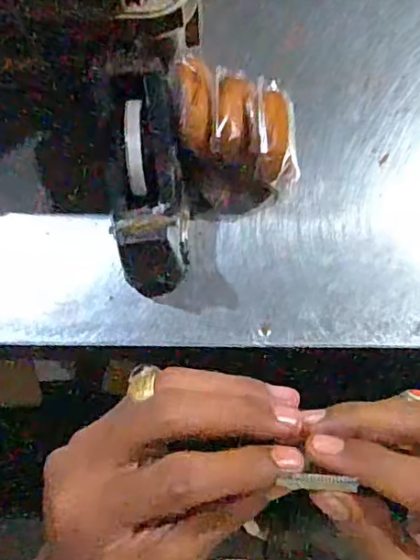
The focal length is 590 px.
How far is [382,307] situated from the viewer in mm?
615

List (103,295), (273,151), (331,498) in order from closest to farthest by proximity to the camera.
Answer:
(331,498) → (273,151) → (103,295)

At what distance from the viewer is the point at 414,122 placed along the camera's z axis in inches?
26.30

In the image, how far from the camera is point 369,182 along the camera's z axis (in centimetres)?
64.2

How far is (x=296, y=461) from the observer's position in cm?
22.9

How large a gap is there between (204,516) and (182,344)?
392mm

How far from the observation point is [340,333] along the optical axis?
0.61m

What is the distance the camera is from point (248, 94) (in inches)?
22.77

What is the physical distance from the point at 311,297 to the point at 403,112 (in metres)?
0.24

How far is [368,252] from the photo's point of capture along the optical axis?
62.9 centimetres

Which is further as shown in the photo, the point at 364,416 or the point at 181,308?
the point at 181,308

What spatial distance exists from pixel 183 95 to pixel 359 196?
0.714 ft

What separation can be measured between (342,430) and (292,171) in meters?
0.40

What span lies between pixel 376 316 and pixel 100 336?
291 mm

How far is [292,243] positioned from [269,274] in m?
0.04

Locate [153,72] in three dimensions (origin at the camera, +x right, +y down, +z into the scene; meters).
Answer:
(-0.050, -0.187, 0.547)

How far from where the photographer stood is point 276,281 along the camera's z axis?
62.3cm

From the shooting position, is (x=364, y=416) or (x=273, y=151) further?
(x=273, y=151)

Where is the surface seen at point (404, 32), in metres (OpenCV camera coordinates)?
(0.229, -0.289, 0.685)

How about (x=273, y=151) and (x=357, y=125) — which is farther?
(x=357, y=125)

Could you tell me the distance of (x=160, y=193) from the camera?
0.57 m

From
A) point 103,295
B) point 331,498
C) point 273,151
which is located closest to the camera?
point 331,498

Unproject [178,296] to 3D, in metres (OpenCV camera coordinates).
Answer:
(-0.032, 0.017, 0.621)
